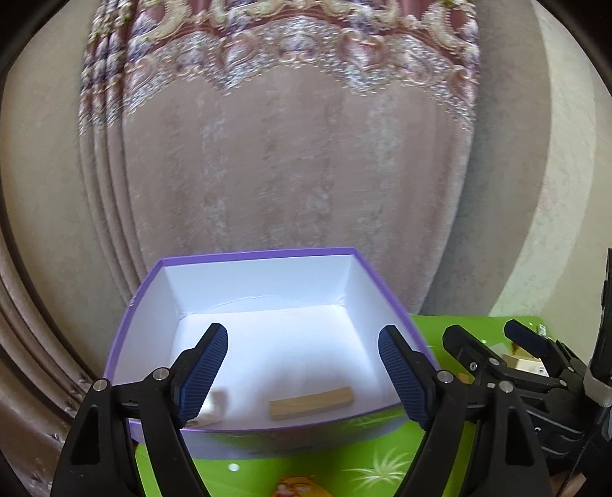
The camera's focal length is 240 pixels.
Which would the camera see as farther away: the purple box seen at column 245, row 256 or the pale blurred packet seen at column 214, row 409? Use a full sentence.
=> Ranking the purple box seen at column 245, row 256 and the pale blurred packet seen at column 214, row 409 by depth, the farther comes out as the purple box.
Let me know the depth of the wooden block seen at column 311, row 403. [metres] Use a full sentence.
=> In camera coordinates, the wooden block seen at column 311, row 403 has a depth of 0.238 m.
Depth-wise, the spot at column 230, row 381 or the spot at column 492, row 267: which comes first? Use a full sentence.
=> Between the spot at column 230, row 381 and the spot at column 492, row 267, the one closer to the camera is the spot at column 230, row 381.
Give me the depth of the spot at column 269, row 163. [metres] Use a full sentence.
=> The estimated depth of the spot at column 269, row 163 from the camera is 0.459 m.
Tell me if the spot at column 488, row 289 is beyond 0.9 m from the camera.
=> No
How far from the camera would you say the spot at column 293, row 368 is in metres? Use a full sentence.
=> Relative to the camera, the spot at column 293, row 368 sits at a depth of 0.287 m.
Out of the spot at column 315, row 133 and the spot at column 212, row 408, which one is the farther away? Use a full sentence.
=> Between the spot at column 212, row 408 and the spot at column 315, row 133, the one that lies farther from the camera is the spot at column 315, row 133.
